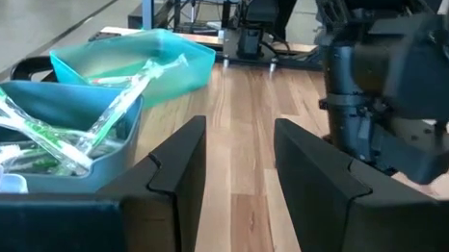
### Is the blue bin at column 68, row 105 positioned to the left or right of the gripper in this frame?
left

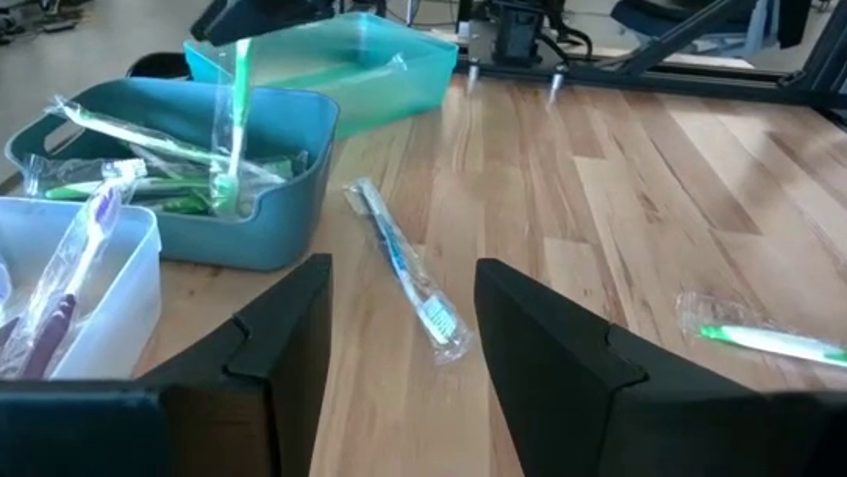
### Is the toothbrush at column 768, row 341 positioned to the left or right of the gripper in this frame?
right

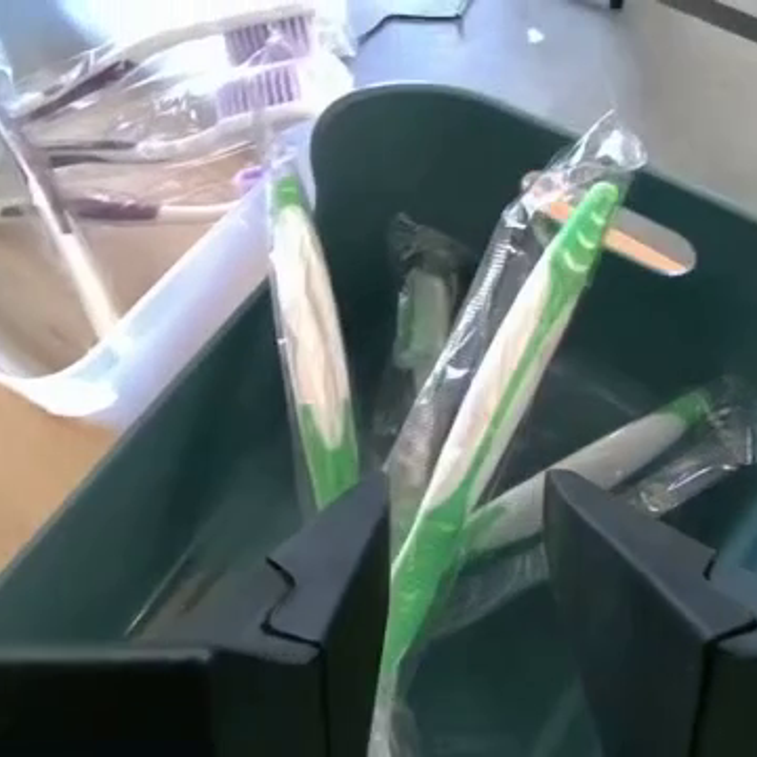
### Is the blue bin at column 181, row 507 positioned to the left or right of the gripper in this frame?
left

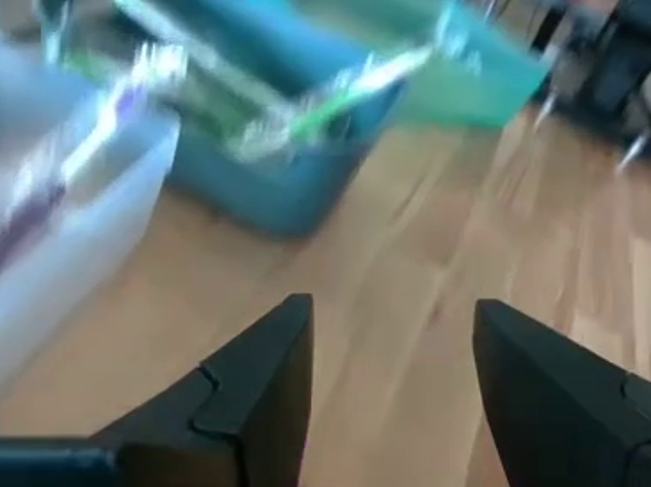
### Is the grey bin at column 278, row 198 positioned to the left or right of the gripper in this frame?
left

